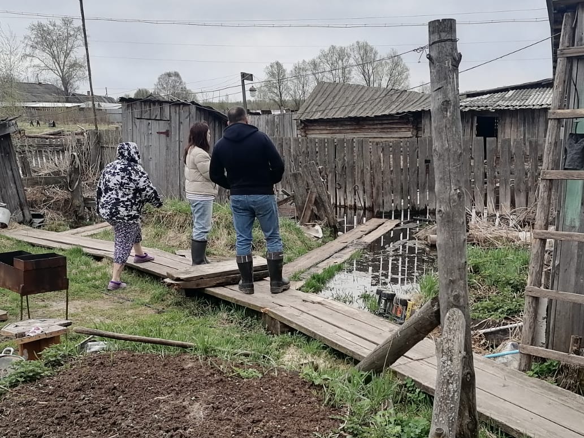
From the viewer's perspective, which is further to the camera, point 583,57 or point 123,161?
point 123,161

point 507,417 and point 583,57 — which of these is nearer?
point 507,417

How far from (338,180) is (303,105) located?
428 inches

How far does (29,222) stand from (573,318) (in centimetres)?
1161

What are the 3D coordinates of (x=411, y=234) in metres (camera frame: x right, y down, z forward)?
(2.06, 0.27, 9.98)

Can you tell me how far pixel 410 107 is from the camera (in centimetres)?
1872

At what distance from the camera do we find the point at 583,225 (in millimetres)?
4477

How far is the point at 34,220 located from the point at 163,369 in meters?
9.97

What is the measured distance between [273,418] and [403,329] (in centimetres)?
92

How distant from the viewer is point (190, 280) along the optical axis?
252 inches

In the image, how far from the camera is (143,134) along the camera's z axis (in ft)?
51.2

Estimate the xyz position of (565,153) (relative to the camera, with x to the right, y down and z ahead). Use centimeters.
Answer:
(214, -51, 448)

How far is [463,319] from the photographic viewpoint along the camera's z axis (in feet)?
9.34

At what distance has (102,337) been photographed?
505 cm

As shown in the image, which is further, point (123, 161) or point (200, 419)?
point (123, 161)

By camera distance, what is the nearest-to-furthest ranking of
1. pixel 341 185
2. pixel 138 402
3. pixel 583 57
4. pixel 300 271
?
pixel 138 402
pixel 583 57
pixel 300 271
pixel 341 185

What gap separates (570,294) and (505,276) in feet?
8.06

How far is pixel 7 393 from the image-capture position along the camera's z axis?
380cm

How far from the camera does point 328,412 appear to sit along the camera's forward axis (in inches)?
136

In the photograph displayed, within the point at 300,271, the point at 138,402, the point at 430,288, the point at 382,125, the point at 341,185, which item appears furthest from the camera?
the point at 382,125

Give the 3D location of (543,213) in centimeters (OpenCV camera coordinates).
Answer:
(189, -4, 429)

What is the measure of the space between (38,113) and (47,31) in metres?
9.40

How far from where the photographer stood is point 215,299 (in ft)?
21.9
